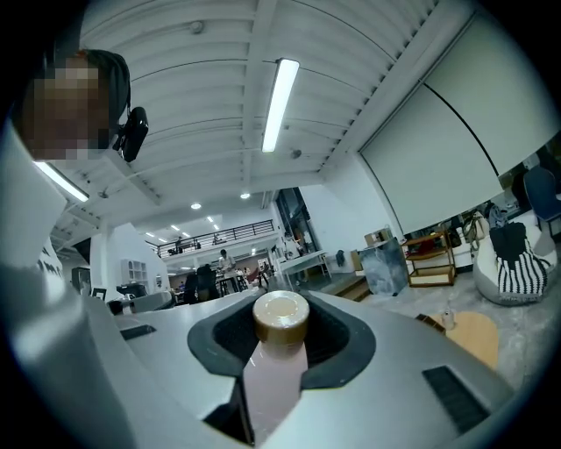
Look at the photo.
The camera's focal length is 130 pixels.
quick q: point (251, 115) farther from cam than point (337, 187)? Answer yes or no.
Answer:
No
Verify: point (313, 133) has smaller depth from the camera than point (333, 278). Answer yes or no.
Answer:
Yes
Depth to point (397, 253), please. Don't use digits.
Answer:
Six feet
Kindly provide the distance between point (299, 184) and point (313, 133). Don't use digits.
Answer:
Four feet
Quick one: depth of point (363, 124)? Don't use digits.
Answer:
Six feet
